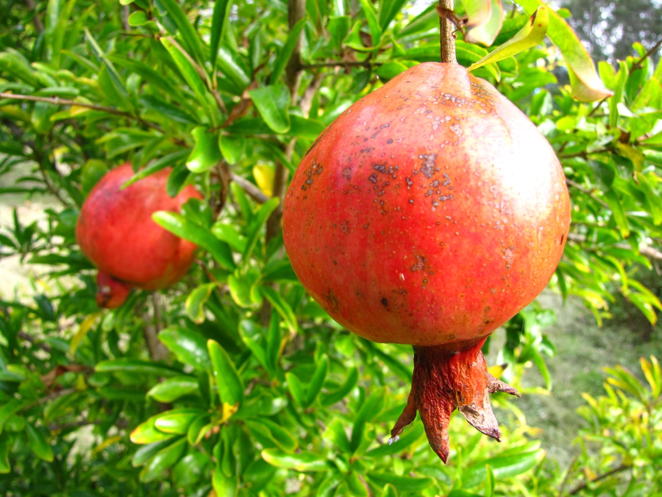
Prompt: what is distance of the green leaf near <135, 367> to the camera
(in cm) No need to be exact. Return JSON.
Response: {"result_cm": 32}

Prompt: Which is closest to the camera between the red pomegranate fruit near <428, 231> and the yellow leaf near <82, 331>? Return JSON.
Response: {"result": "red pomegranate fruit"}

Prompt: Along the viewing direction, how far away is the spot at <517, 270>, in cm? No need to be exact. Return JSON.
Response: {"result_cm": 16}

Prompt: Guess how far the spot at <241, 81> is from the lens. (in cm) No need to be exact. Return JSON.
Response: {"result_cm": 29}

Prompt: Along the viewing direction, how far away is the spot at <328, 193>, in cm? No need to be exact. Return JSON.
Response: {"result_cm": 16}

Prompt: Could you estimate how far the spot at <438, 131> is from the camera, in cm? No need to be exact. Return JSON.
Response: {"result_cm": 16}

